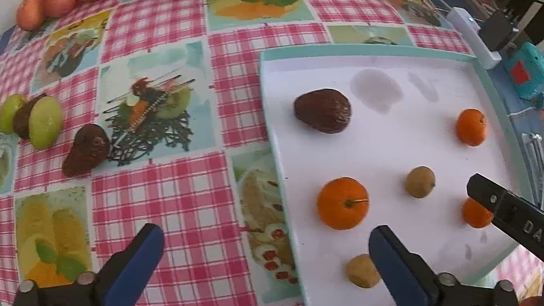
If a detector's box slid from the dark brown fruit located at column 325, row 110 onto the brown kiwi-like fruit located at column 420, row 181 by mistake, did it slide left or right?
right
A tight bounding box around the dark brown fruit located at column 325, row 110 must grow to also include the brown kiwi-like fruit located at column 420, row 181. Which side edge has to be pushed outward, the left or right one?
right
